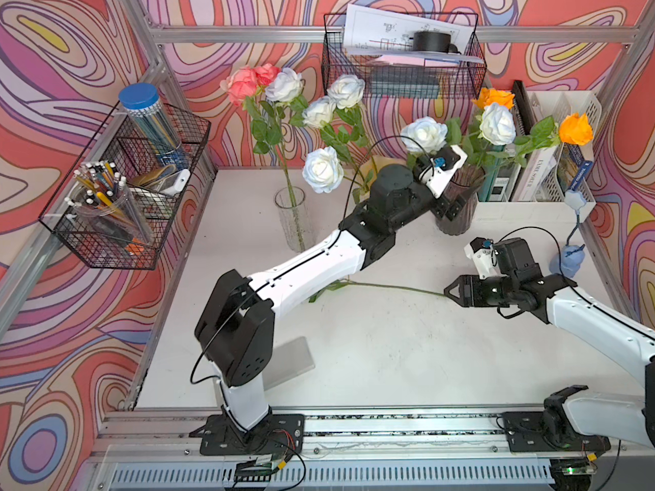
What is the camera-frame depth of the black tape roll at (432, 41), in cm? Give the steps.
Real size ≈ 8.8 cm
Edges: (413, 40), (452, 42)
Size in pixels = √((452 - 413)² + (42 - 40)²) = 39 px
Focal length ≈ 370 px
Distance = focal length × real size / size in pixels = 370 × 8.8 / 39 = 83.5 cm
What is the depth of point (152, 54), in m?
0.926
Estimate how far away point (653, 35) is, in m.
0.894
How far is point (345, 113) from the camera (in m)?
0.802
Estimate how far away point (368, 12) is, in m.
0.854
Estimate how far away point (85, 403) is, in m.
0.723
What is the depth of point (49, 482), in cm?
64.0
